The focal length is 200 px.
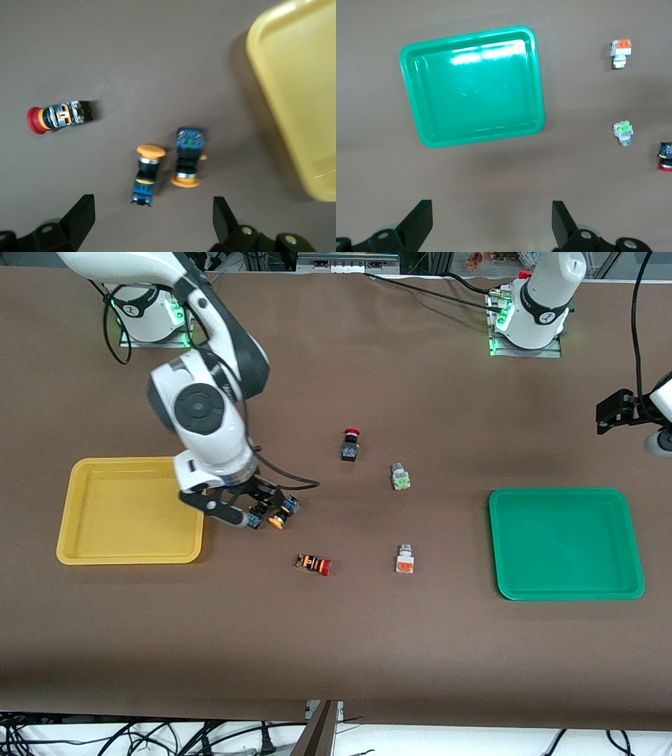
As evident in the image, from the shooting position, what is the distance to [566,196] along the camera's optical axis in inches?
23.55

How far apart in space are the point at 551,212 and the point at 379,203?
1.712 feet

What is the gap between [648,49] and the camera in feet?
1.650

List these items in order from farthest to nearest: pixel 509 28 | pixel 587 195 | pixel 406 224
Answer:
1. pixel 587 195
2. pixel 509 28
3. pixel 406 224

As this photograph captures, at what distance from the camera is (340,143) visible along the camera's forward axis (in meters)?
0.573

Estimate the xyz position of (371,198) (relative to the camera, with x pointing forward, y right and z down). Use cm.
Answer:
(61.2, -40.7, 21.2)

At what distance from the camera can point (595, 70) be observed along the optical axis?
51.7cm

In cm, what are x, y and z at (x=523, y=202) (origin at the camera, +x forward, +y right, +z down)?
(60.5, 5.4, 22.1)

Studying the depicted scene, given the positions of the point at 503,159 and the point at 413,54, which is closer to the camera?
the point at 413,54

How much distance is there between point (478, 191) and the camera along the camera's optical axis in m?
0.600

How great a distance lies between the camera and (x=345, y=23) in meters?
0.501

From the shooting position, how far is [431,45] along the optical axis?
48.4cm

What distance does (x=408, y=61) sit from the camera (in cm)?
49.9

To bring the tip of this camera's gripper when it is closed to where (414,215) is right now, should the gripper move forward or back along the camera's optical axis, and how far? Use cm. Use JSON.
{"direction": "back", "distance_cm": 4.0}

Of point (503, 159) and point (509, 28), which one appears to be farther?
point (503, 159)

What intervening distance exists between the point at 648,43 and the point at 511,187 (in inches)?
20.46

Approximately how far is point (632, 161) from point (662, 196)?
0.486 feet

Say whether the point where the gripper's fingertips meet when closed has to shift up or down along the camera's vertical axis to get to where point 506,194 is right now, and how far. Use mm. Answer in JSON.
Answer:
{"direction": "down", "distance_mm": 133}

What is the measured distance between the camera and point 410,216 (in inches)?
4.89

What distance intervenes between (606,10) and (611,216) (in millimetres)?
571

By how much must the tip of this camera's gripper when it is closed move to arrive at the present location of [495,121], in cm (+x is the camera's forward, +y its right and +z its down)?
(38.6, -1.6, -7.9)

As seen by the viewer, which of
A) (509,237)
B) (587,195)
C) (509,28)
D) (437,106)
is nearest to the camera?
(509,28)

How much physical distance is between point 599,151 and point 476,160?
345 mm

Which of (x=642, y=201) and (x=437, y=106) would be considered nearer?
(x=437, y=106)

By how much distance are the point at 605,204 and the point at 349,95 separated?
2.579 feet

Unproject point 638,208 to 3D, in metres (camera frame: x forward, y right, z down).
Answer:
(0.604, 0.398, 0.239)

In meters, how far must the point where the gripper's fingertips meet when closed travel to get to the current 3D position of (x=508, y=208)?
0.482
